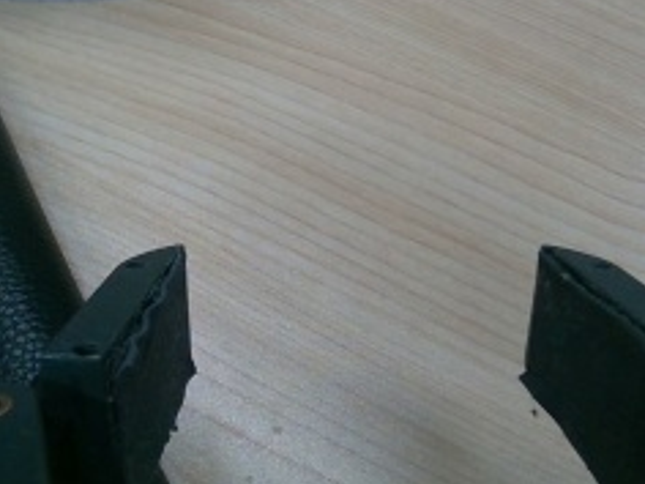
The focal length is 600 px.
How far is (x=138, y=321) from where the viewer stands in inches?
2.95

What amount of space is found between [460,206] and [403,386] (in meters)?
0.06

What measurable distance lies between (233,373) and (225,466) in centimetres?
2.0

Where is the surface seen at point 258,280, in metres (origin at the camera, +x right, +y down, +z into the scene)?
(-0.016, 0.010, 0.147)

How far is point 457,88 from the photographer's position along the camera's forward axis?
190 mm

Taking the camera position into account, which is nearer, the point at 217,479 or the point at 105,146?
the point at 217,479

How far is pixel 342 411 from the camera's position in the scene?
0.429ft

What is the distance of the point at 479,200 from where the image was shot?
6.53 inches

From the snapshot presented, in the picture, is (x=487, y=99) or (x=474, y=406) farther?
(x=487, y=99)

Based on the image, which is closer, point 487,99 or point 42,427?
point 42,427

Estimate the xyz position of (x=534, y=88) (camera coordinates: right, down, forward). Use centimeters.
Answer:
(6.8, -4.9, 19.3)

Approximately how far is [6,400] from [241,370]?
72mm

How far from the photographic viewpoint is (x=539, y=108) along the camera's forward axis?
188mm

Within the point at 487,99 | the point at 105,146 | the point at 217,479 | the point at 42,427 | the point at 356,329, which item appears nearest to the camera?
the point at 42,427

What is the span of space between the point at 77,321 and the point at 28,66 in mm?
140

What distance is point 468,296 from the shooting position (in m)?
0.15

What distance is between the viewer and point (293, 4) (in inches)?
8.16

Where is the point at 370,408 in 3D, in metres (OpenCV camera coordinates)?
(0.011, 0.037, 0.132)

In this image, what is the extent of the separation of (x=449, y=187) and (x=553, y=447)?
73 millimetres

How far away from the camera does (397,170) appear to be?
0.17 metres

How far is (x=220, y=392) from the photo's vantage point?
0.13m

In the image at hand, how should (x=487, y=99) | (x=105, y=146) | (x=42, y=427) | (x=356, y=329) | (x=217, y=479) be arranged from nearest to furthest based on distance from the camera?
(x=42, y=427), (x=217, y=479), (x=356, y=329), (x=105, y=146), (x=487, y=99)

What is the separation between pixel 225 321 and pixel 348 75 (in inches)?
3.64
